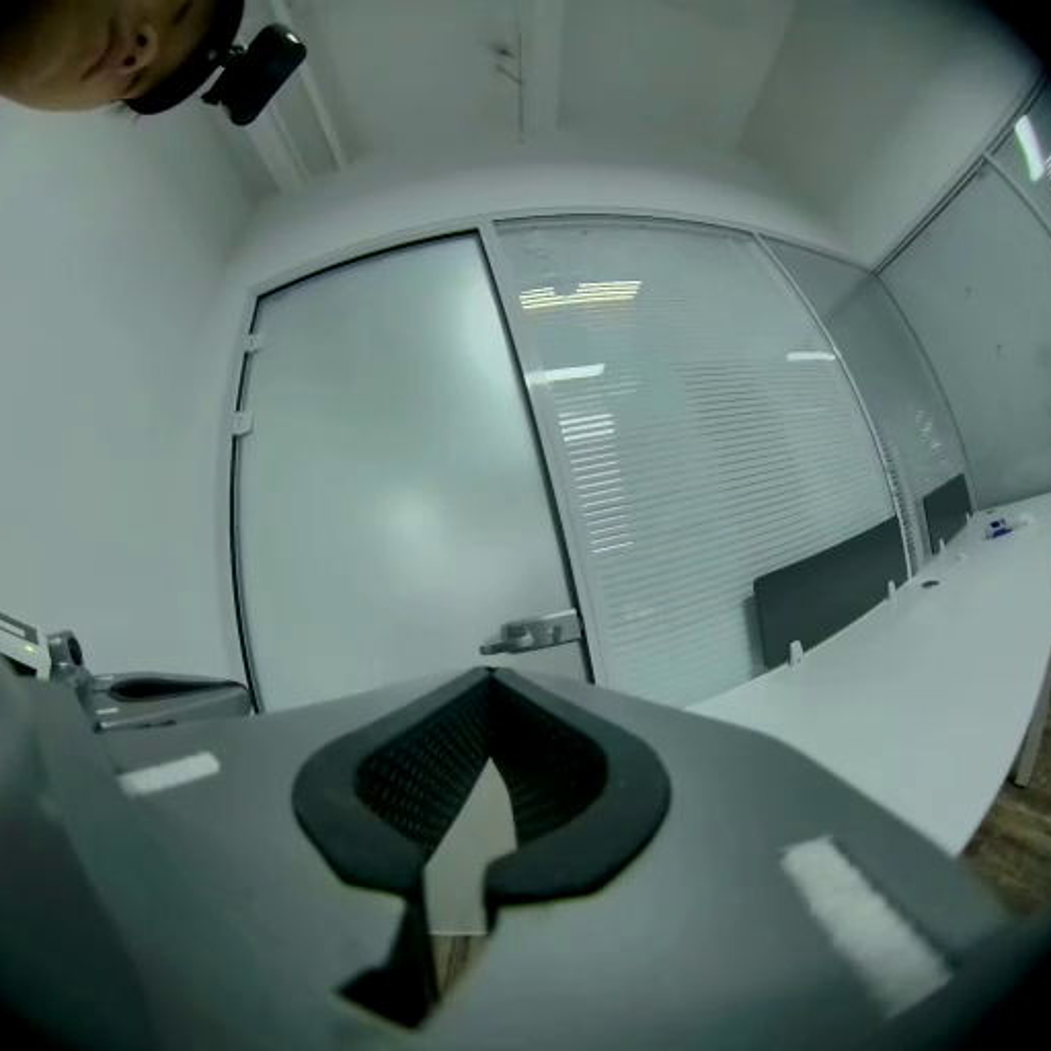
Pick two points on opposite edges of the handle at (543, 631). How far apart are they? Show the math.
True span ≈ 21.0 cm
Edges: (485, 643), (580, 625)
Apparent span = √((580 − 485)² + (643 − 625)²) = 97 px
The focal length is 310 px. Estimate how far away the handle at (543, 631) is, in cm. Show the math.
Depth = focal length × true span ÷ apparent span = 310 × 21.0 ÷ 97 = 67.1 cm
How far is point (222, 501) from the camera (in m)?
0.712
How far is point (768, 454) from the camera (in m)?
0.681
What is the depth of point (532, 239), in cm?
85.4
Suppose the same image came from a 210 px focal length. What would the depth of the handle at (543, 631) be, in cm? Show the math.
Depth = focal length × true span ÷ apparent span = 210 × 21.0 ÷ 97 = 45.5 cm
